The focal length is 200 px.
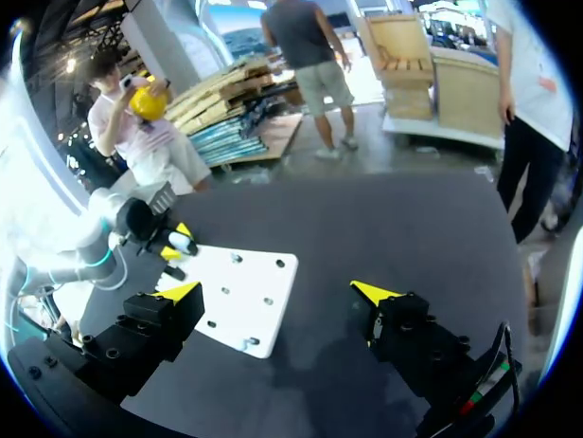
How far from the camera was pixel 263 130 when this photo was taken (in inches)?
90.91

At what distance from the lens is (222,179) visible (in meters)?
2.016

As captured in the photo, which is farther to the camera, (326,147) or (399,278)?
(326,147)

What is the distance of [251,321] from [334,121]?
2243mm

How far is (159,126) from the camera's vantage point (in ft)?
2.732

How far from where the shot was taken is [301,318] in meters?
0.239

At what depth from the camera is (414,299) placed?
7.3 cm

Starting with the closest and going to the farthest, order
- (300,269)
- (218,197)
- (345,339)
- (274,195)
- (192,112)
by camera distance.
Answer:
1. (345,339)
2. (300,269)
3. (274,195)
4. (218,197)
5. (192,112)

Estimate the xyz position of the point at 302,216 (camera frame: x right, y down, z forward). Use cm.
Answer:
(1.9, -0.4, 35.3)

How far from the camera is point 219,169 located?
2.236 metres

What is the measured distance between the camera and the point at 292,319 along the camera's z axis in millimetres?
241

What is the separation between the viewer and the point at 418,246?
0.236m

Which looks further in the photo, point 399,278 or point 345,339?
point 399,278

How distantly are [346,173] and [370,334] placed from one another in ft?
4.777

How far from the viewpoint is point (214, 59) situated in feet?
6.842

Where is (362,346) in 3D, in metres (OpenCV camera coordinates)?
(0.084, 0.148, 0.188)

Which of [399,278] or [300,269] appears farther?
[300,269]

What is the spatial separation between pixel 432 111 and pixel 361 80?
6.401ft

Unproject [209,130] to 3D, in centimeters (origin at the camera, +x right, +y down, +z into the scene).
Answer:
(-81.2, -88.4, 174.5)

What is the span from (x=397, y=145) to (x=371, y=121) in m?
0.535

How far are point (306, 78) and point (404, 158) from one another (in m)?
0.933

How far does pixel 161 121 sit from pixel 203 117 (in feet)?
2.887

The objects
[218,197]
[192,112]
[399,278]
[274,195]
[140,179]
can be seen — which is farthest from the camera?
[192,112]
